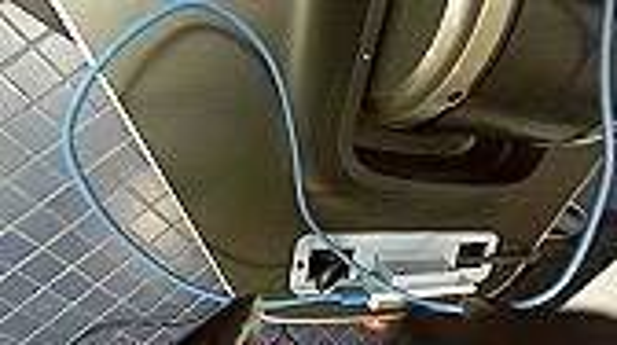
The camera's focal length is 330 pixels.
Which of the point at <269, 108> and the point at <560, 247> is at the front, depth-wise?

The point at <269, 108> is closer to the camera.

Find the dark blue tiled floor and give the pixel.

<56, 229>

